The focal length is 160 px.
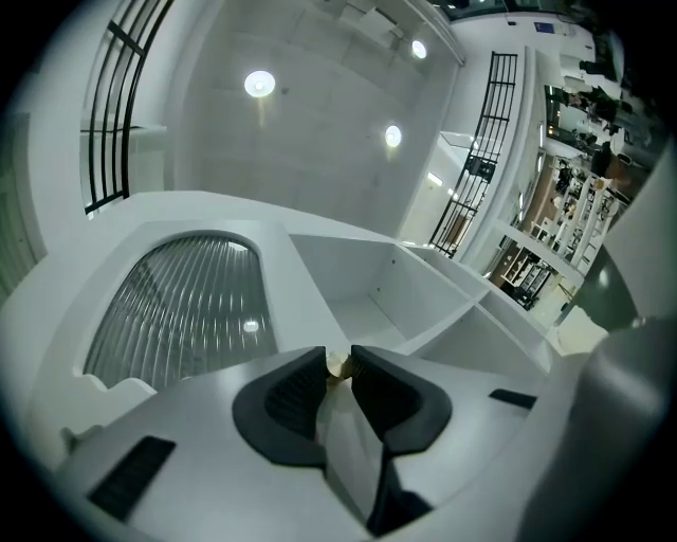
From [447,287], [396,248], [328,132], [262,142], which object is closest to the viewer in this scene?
[447,287]

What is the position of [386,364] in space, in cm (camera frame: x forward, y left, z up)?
(7.3, -2.5, -5.0)

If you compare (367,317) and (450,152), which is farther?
(450,152)

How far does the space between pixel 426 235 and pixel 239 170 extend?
6.56 m

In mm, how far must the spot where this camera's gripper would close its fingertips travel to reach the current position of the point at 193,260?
218

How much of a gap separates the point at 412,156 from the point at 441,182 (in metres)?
1.61

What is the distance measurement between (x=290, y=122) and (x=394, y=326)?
468.2 cm

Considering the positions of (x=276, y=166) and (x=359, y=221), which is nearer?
(x=276, y=166)

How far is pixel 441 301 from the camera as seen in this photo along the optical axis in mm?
410

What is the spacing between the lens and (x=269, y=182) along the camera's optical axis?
366.1 centimetres

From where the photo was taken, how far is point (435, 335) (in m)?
0.21

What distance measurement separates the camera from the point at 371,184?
4801mm

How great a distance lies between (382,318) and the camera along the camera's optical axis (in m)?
0.57

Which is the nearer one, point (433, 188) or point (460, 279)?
point (460, 279)

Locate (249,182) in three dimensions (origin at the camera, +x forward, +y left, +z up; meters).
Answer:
(3.437, 2.237, 2.161)

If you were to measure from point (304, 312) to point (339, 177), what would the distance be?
16.472 feet

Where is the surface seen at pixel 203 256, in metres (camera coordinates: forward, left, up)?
(0.182, 0.185, 0.016)

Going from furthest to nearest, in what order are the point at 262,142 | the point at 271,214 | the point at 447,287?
the point at 262,142
the point at 271,214
the point at 447,287

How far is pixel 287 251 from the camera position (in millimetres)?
234

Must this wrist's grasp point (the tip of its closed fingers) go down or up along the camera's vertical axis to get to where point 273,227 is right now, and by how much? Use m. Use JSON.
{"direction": "up", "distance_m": 0.135}

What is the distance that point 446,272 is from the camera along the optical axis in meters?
0.64

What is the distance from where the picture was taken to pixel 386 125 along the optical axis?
377.7cm

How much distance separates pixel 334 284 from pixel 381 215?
18.430ft

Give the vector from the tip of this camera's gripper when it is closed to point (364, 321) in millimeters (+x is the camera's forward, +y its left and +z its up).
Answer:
(423, -82, -129)

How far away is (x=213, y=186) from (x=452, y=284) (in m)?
4.77

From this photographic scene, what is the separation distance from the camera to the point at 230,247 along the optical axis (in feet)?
0.71

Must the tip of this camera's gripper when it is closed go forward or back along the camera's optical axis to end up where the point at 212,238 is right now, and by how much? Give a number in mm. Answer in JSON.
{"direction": "forward", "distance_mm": 112}
